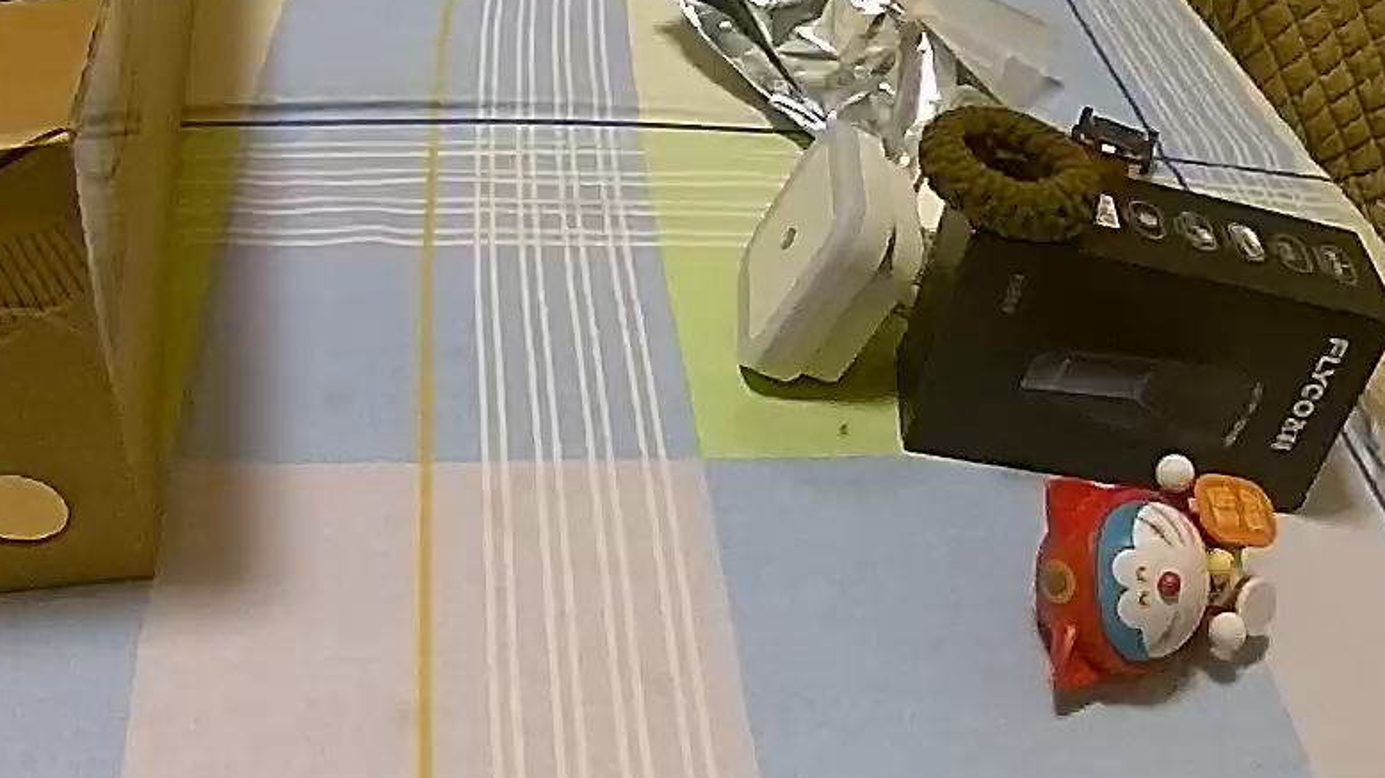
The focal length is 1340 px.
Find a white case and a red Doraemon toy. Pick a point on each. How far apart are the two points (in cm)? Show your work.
White case: pixel (819, 262), depth ≈ 36.0 cm
Red Doraemon toy: pixel (1138, 581), depth ≈ 31.0 cm
Gap in the image plane ≈ 11.3 cm
Depth gap = 36.0 - 31.0 = 5.0 cm
Distance = sqrt(gap in the image plane^2 + depth gap^2) = sqrt(11.3^2 + 5.0^2) = 12.4 cm
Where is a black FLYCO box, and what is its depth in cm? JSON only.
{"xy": [1147, 351], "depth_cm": 35.3}
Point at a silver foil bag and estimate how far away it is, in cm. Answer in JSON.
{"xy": [791, 27], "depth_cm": 48.5}
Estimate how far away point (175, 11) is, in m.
0.402
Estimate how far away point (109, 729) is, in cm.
27.7
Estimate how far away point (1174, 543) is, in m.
0.314
